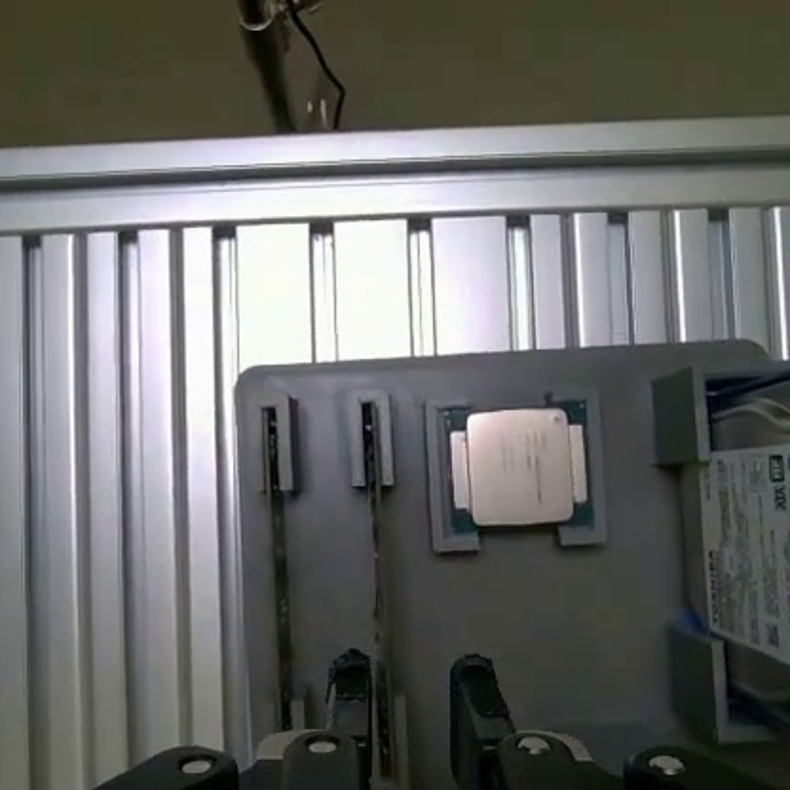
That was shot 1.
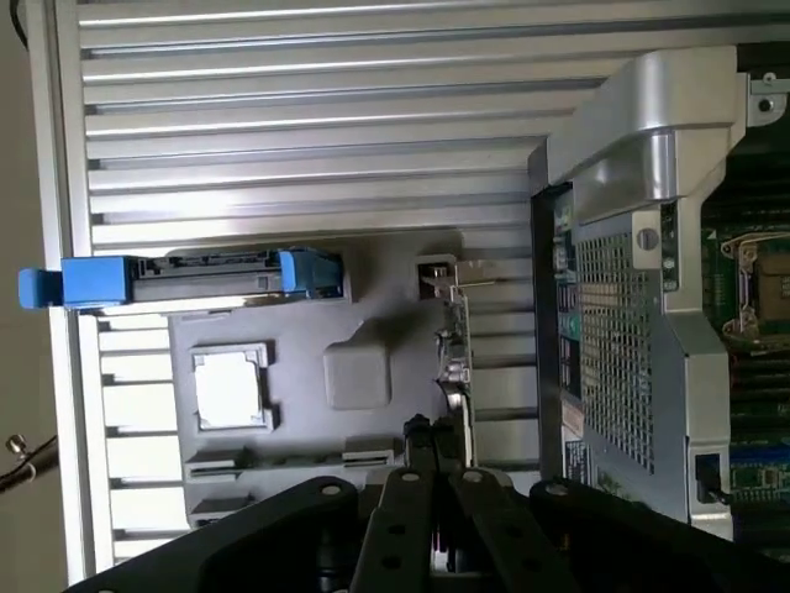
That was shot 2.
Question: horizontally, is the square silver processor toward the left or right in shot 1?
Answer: right

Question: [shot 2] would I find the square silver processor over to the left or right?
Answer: left

